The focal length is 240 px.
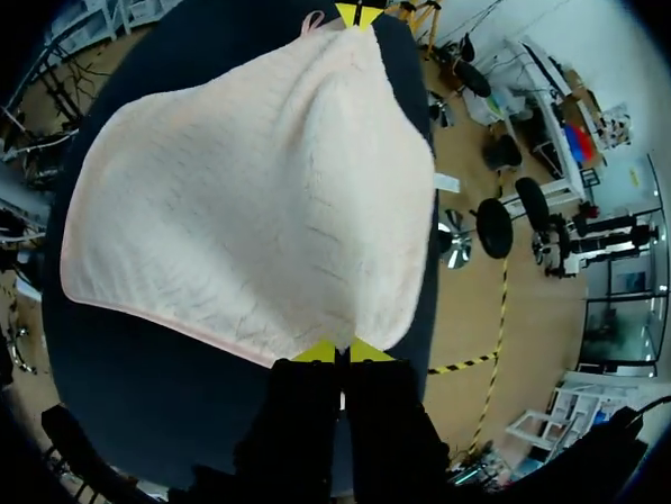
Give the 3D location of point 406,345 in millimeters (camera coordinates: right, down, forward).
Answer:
(103, 137, 316)

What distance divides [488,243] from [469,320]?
0.564m

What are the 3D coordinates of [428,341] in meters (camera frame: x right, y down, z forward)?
(0.144, 0.139, 0.329)

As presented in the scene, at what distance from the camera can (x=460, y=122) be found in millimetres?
1423

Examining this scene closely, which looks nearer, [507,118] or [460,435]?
[460,435]

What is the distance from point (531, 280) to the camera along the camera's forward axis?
4.895 ft

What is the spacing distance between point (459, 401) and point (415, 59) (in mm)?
1708

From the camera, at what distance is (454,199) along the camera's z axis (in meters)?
1.286

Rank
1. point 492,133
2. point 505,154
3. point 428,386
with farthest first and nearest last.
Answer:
point 492,133, point 505,154, point 428,386

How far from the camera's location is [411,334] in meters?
0.320

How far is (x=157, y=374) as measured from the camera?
21.1 centimetres

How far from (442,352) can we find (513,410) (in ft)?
4.344

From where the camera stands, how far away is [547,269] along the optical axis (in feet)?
5.315

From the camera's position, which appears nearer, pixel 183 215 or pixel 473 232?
pixel 183 215

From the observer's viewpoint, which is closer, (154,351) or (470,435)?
(154,351)

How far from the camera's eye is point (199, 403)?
0.223 metres

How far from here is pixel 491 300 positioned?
1.300 metres

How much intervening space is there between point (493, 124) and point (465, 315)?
1721mm

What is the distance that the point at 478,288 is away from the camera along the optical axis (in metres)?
1.270

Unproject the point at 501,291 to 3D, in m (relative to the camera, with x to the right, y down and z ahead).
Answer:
(1.162, 0.275, 1.345)

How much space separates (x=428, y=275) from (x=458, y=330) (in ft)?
3.625

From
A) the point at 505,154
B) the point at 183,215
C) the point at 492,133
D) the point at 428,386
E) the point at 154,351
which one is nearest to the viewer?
the point at 183,215

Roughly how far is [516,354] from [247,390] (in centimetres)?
201.7
